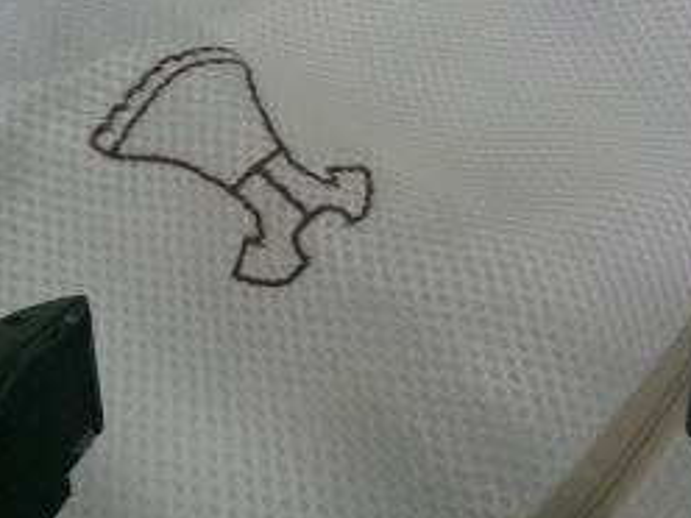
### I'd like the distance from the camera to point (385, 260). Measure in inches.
about 6 in

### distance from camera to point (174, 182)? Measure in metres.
about 0.16 m

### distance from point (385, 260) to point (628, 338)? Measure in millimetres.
about 62 mm

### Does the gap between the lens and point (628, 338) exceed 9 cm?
yes

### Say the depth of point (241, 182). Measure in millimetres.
about 160 mm

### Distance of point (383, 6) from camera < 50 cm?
yes

